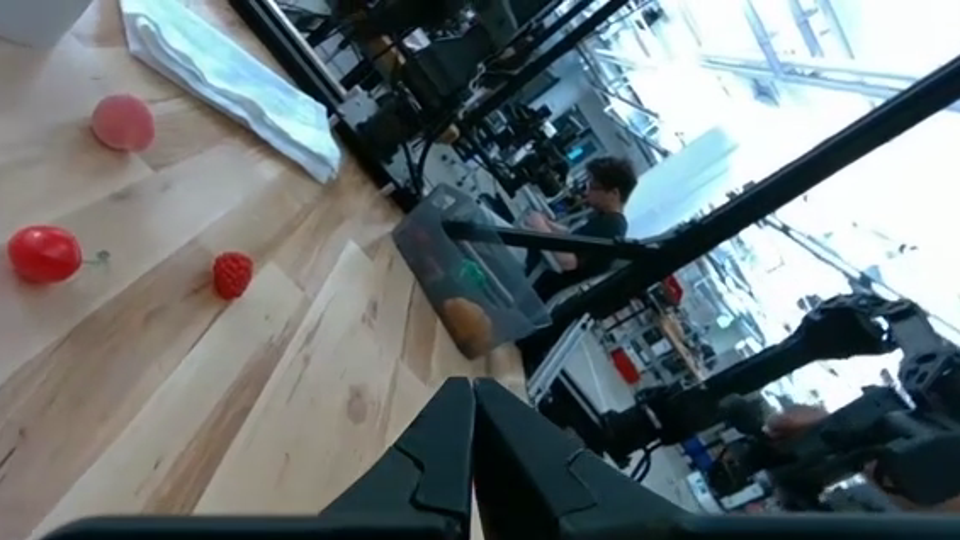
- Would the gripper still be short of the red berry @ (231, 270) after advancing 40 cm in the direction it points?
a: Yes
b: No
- b: No
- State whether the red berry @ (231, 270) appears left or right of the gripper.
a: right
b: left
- b: left
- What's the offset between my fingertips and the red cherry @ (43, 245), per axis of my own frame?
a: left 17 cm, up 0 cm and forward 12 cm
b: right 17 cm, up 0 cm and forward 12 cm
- a: left 17 cm, up 0 cm and forward 12 cm
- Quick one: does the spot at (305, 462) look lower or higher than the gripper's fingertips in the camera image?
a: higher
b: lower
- b: lower
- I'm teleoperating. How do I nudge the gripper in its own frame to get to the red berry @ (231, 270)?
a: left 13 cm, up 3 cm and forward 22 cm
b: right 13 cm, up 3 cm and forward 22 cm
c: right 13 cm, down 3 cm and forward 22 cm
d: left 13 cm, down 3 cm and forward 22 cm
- d: left 13 cm, down 3 cm and forward 22 cm
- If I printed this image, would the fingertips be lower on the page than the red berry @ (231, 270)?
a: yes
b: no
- a: yes
